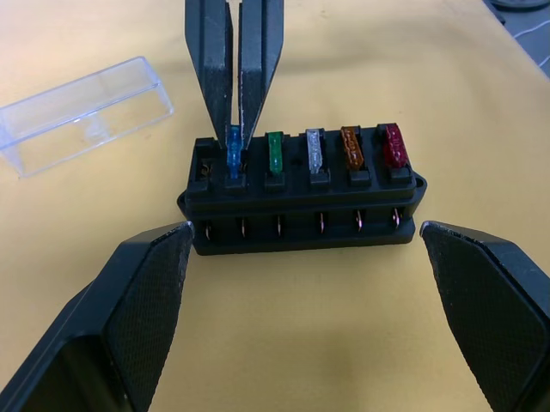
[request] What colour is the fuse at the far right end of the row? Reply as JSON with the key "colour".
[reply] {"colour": "red"}
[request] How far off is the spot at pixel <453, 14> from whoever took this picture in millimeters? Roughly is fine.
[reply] 241 millimeters
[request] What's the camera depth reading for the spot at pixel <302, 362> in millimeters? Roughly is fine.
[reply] 117 millimeters
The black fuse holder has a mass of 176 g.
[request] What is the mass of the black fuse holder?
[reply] 176 g
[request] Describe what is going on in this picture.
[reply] A dark pair of narrow jaws reaches down to a coloured piece in a black holder on a pale tabletop. Several other coloured pieces stand in a row in the holder, and a clear cover lies nearby. Two large dark gripper fingers frame the bottom corners of the view.
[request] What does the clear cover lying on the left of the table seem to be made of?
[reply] Transparent plastic
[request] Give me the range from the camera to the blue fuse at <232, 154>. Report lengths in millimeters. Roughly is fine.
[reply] 133 millimeters
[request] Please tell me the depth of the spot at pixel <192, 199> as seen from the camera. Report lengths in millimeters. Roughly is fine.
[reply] 131 millimeters
